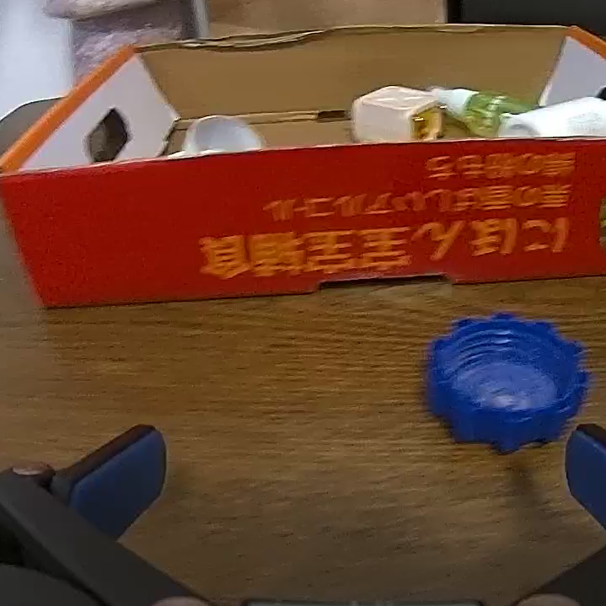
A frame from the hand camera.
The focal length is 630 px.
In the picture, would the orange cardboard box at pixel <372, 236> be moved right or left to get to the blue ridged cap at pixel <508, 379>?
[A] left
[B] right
[B]
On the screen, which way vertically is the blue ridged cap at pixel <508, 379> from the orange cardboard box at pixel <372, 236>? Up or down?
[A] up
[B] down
[B]
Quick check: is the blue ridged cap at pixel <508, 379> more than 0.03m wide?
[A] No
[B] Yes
[B]
